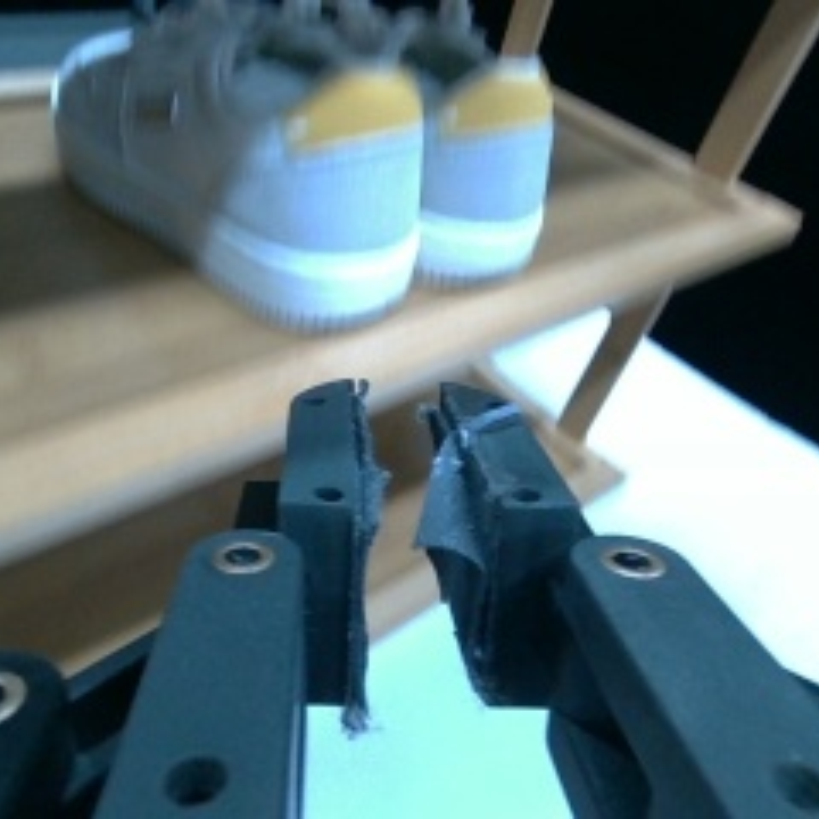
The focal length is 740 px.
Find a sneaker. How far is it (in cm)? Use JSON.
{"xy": [237, 127], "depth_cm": 19.3}
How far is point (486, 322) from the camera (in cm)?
23.3
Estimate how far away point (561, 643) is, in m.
0.080
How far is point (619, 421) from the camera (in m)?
0.515
